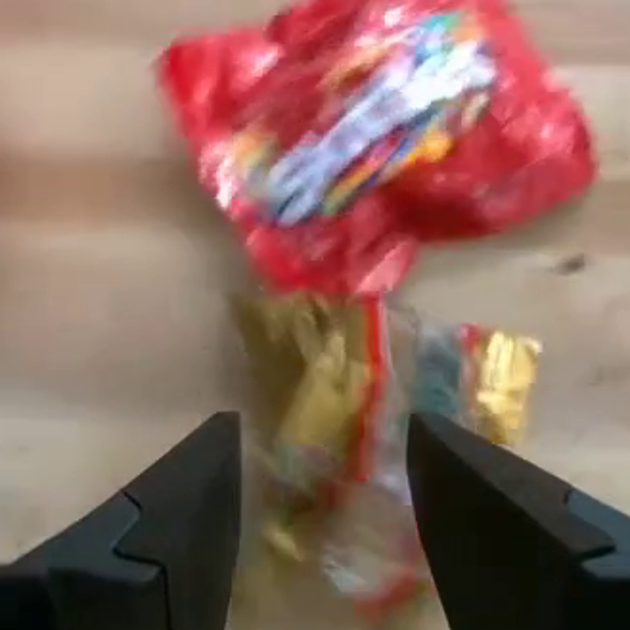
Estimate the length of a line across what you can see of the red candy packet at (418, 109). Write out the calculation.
Actual size ≈ 7.6 cm
Edges: (213, 194), (541, 59)
Size in the image = √((541 - 213)² + (194 - 59)²) = 355 px
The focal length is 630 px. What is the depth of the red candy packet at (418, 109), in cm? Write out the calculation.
Depth = focal length × actual size / size in the image = 630 × 7.6 / 355 = 13.5 cm
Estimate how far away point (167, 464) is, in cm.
8.2
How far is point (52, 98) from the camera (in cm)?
15.0
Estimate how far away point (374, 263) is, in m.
0.13
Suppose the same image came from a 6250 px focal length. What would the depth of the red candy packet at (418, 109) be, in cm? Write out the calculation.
Depth = focal length × actual size / size in the image = 6250 × 7.6 / 355 = 133.8 cm
